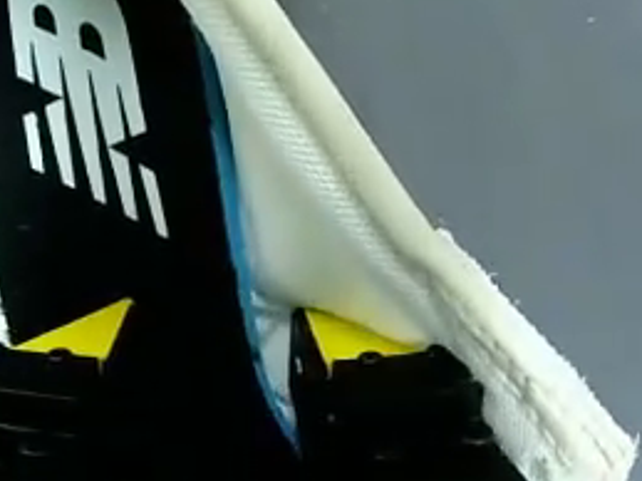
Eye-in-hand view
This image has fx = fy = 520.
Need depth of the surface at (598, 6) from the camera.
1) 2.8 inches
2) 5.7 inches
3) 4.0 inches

2

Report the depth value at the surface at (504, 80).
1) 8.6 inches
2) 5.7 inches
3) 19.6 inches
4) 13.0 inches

2

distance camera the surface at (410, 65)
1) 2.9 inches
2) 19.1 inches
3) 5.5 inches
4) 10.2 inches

3

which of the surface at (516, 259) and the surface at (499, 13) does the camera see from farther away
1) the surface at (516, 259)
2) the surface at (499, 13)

1

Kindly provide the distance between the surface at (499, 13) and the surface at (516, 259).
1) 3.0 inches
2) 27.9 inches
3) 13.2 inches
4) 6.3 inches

1

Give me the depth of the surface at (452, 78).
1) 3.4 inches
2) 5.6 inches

2

